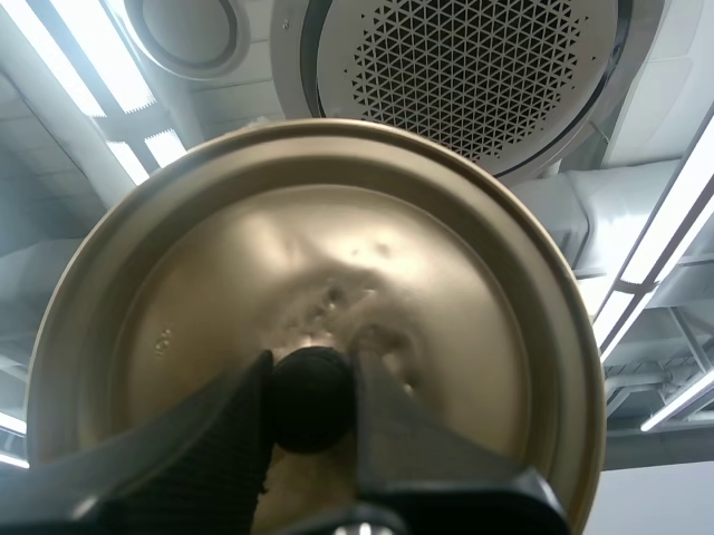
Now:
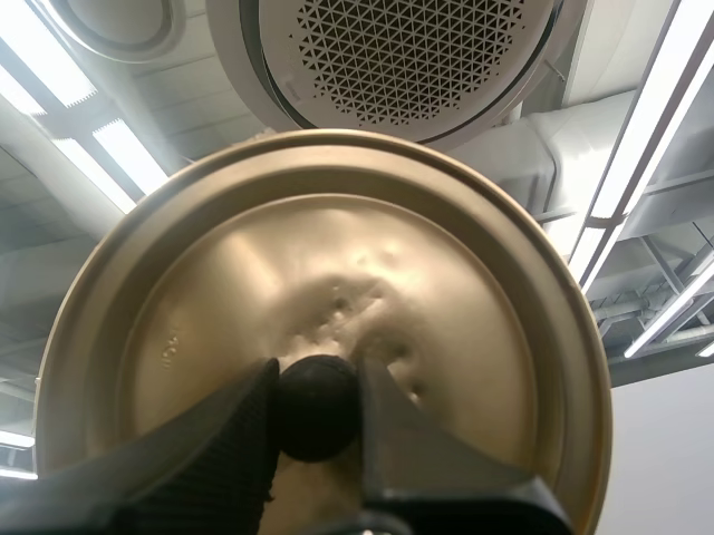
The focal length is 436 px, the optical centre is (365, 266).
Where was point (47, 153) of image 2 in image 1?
[99, 153]
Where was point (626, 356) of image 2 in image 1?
[642, 429]
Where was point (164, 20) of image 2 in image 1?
[229, 44]
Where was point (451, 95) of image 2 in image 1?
[493, 143]
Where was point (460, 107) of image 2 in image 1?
[500, 156]
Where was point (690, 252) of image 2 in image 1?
out of view
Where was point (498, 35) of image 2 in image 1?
[547, 91]
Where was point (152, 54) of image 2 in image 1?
[212, 73]
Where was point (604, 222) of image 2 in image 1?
[633, 287]
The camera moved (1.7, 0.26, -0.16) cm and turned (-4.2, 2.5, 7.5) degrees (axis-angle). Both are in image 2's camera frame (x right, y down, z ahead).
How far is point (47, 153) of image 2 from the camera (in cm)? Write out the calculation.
Match in image 1: (99, 153)
Lens distortion: small
Corrected for the turn = (99, 153) rotated by (4.2, -2.5, -7.5) degrees = (51, 154)
Shift in x = 51 - 47 = 4 px, too small to triangulate
Depth by eye ≈ 146.1 cm
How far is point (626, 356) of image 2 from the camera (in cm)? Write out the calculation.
Match in image 1: (642, 429)
Lens distortion: small
Corrected for the turn = (642, 429) rotated by (4.2, -2.5, -7.5) degrees = (626, 356)
Shift in x = 626 - 626 = 0 px, too small to triangulate
Depth by eye ≈ 458.8 cm
